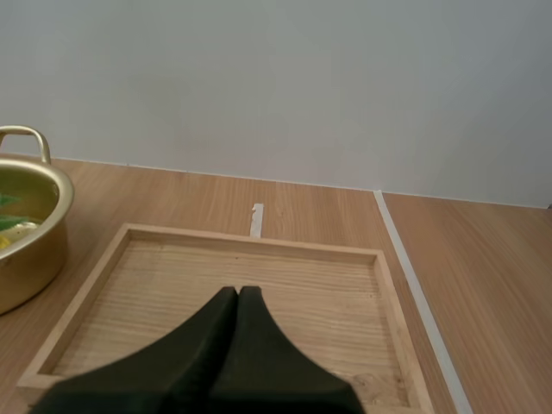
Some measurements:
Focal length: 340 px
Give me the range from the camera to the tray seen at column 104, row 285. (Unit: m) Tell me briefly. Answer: Roughly 0.284 m from the viewpoint.
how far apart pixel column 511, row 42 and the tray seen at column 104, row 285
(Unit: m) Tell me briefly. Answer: It's about 0.467 m.
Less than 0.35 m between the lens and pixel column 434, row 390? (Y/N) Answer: Y
